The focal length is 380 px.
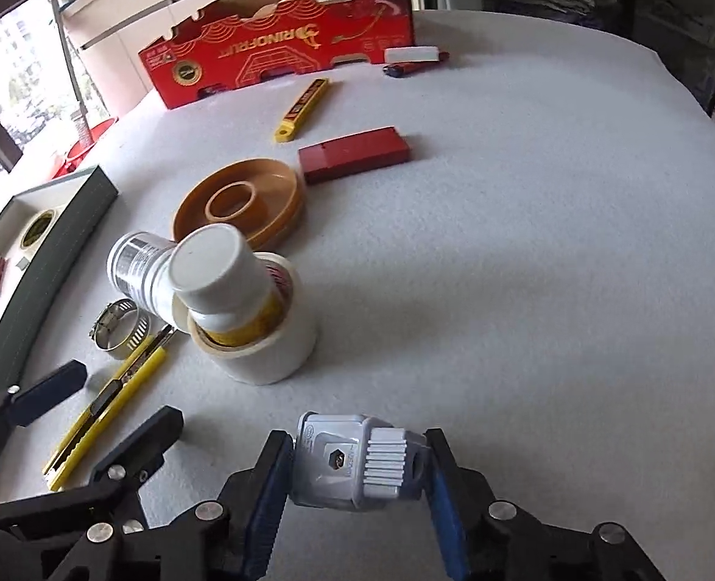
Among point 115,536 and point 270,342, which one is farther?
point 270,342

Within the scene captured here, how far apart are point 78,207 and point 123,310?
0.127m

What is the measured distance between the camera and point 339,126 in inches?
10.54

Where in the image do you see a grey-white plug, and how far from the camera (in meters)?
[353,463], 0.096 meters

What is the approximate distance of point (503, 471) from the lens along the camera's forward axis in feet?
0.403

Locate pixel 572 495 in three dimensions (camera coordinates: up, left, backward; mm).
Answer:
(-76, -84, -111)

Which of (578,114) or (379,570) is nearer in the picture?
(379,570)

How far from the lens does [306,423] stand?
4.36 inches

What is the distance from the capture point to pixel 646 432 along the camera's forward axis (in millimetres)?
118

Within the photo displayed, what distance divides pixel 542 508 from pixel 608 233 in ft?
0.501

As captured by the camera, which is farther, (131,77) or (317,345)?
(131,77)

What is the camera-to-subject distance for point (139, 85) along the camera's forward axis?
1.223 metres

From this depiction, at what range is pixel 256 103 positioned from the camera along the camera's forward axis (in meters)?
0.324

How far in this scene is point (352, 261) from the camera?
189 mm

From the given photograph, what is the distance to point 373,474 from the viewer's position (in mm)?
94

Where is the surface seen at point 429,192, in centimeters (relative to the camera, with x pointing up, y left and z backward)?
(5.8, -4.1, -21.1)

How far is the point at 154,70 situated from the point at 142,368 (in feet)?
1.147
